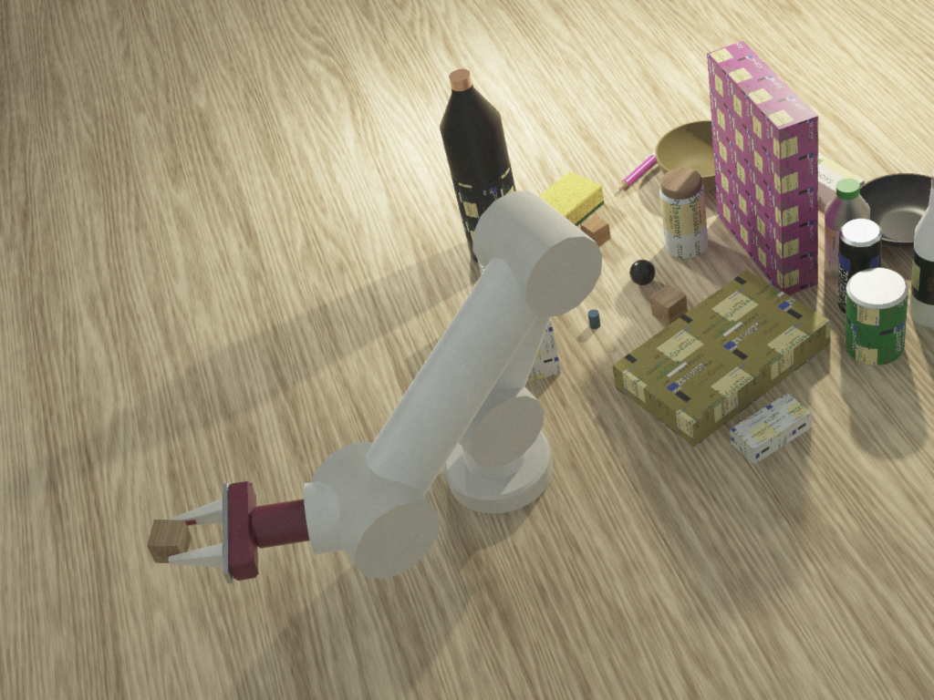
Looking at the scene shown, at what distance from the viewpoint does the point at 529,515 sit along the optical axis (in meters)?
1.610

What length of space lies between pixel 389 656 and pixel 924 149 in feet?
3.659

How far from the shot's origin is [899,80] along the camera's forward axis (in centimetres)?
208.9

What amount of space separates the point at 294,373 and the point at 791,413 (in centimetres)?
70.2

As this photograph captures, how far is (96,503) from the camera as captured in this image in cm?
176.2

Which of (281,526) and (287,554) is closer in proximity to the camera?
(281,526)

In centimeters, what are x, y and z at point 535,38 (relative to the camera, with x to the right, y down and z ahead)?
(12.6, -57.0, 238.0)

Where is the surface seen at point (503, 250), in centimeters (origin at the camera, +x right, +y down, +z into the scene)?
(4.0, -11.2, 145.2)

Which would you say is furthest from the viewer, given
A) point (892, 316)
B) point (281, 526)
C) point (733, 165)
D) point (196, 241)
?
point (196, 241)

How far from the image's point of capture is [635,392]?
66.54 inches

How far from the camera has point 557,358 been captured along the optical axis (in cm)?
175.1

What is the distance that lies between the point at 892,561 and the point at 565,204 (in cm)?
75.6

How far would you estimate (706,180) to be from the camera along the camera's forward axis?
1927 mm

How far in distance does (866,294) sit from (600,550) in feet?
1.511

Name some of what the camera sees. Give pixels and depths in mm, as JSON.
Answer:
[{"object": "cap", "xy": [594, 319], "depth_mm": 1805}, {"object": "block", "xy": [669, 304], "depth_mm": 1775}]

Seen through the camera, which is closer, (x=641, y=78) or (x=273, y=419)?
(x=273, y=419)

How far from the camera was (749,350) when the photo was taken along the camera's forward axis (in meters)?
1.675

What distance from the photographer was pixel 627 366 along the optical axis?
5.560 ft
